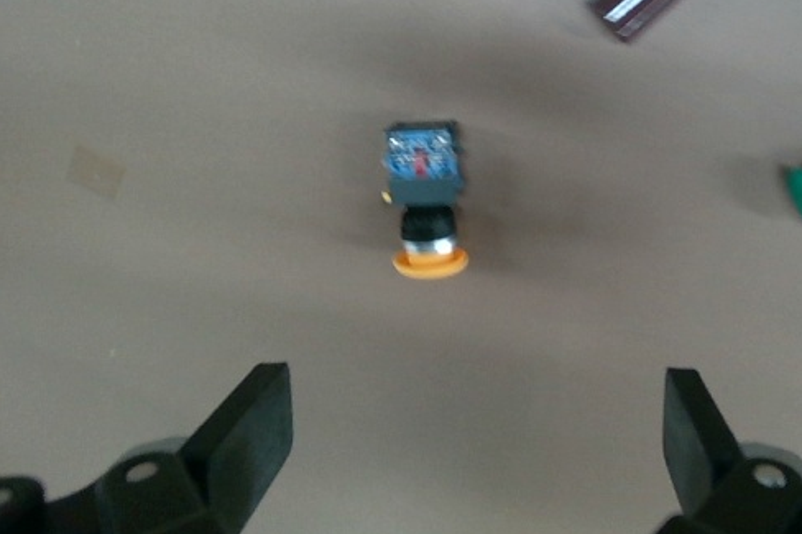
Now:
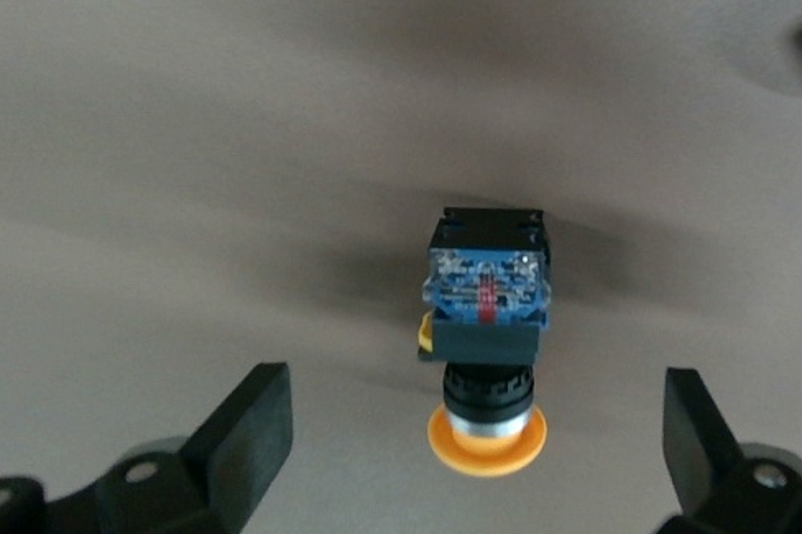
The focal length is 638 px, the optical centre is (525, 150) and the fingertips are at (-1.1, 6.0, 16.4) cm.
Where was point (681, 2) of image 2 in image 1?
out of view
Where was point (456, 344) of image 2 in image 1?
[405, 193]
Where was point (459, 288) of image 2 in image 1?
[403, 158]
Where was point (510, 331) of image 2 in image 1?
[435, 183]
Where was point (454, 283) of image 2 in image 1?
[400, 155]
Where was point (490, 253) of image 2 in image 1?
[418, 133]
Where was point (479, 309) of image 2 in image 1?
[416, 170]
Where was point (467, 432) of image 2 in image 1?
[416, 252]
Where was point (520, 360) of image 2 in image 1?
[443, 201]
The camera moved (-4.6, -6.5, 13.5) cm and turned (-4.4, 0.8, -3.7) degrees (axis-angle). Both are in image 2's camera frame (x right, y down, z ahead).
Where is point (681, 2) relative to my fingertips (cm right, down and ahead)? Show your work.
Match in image 1: out of view, so can't triangulate
Depth: about 18.0 cm
Right of the camera = (x - centre x) * depth / focal length = (681 - 525) * 18.0 / 638 = 4.4 cm
Down from the camera = (y - centre y) * depth / focal length = (2 - 150) * 18.0 / 638 = -4.2 cm
From the fingertips = (right, down, depth) - fingertips = (4.4, -4.2, 18.0) - (-1.1, 6.0, 16.4) = (5.5, -10.2, 1.6) cm
Would closing now pinch that exact spot? no
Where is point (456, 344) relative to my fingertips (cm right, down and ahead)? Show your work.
Match in image 1: (405, 193)
Lens distortion: small
With the camera's turn undone = (405, 193) rotated by (4.4, -0.8, 3.7) degrees = (395, 136)
Parallax in y = 136 - 344 = -208 px
Pixels from centre = 136 - 150 = -14 px
Depth = (focal length * move down - pixels from centre * move ahead) / parallax = (638 * (-6.5) - (-14) * 13.5) / (-208) = (-4147 - (-189)) / (-208) = -3958 / (-208) = 19.0 cm
Right of the camera = (x - centre x) * depth / focal length = (456 - 525) * 19.0 / 638 = -2.1 cm
Down from the camera = (y - centre y) * depth / focal length = (344 - 150) * 19.0 / 638 = 5.8 cm
From the fingertips = (right, down, depth) - fingertips = (-2.1, 5.8, 19.0) - (-1.1, 6.0, 16.4) = (-1.0, -0.2, 2.6) cm
Would closing now pinch that exact spot? no
